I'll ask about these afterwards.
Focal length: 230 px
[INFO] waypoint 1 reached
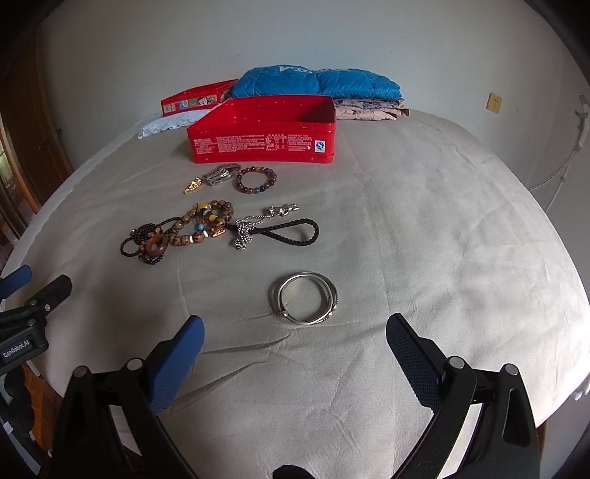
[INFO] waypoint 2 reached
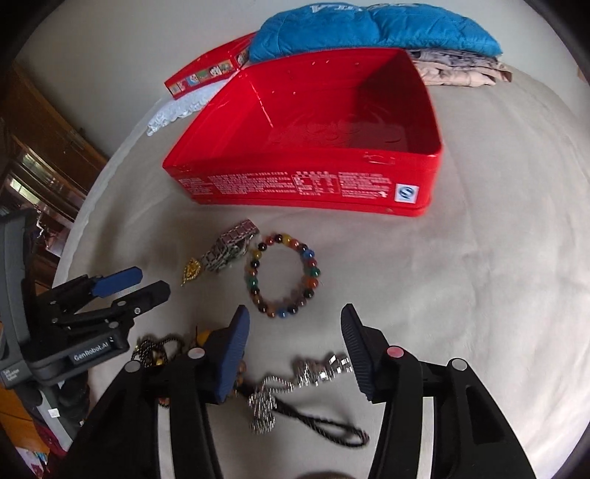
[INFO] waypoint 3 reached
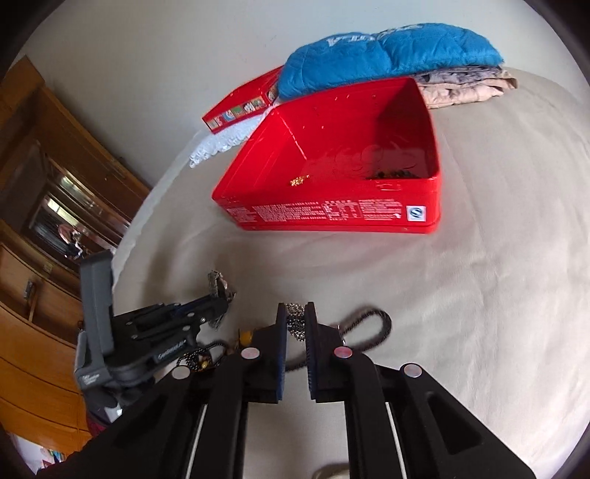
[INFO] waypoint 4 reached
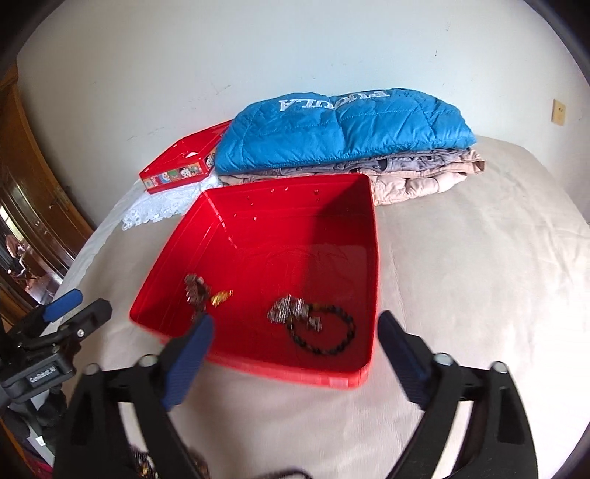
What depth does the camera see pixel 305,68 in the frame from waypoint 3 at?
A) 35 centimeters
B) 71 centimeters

A

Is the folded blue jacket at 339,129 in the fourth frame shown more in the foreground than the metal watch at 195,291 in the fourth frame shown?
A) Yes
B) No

B

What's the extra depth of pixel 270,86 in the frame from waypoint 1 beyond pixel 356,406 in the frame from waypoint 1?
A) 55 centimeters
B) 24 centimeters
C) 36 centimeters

C

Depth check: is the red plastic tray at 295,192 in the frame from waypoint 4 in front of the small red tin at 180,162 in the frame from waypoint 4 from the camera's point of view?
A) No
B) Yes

B

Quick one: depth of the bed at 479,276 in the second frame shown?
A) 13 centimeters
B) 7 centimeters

A

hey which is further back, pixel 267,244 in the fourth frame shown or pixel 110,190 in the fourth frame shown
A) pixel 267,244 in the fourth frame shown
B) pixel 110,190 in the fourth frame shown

B

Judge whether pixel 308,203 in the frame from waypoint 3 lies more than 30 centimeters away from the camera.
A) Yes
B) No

B

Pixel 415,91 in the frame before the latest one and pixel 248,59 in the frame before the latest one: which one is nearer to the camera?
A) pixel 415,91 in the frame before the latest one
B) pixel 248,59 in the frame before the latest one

A

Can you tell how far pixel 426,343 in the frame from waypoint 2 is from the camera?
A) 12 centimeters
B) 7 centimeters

A

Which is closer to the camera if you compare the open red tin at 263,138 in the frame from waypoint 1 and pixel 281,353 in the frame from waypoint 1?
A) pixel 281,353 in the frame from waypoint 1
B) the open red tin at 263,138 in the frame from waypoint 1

A

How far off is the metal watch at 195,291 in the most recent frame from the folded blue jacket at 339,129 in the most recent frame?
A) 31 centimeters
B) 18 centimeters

A

